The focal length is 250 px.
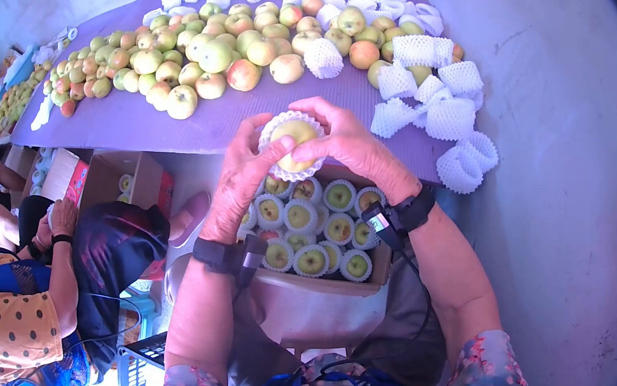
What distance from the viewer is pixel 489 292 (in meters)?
0.23

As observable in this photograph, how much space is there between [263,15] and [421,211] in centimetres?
54.2

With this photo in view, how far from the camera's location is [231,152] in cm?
27.9

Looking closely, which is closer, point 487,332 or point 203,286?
point 487,332

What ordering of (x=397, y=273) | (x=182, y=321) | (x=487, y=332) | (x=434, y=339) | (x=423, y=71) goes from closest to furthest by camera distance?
(x=487, y=332) → (x=182, y=321) → (x=434, y=339) → (x=397, y=273) → (x=423, y=71)

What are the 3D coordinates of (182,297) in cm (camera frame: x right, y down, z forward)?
(-14.9, 12.5, 24.8)

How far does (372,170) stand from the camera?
0.876 ft

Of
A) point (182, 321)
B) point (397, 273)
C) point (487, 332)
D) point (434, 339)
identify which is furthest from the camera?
point (397, 273)

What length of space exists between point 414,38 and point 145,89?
0.57 meters

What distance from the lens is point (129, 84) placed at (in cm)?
43.6

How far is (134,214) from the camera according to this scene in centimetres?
47.3

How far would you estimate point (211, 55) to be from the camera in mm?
376

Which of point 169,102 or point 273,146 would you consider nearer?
point 273,146

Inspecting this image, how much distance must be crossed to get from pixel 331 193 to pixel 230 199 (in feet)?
1.32

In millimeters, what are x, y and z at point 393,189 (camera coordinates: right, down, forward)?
(96, -4, 269)

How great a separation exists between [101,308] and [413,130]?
2.489 feet

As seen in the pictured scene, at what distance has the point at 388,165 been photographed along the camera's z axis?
10.30 inches

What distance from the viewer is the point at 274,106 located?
44.1cm

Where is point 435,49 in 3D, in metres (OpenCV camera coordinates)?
(0.247, -0.271, 0.365)

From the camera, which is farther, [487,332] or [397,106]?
[397,106]

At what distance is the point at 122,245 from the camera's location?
42.8 cm

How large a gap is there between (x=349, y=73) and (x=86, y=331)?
807mm

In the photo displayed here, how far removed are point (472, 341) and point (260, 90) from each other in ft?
1.71
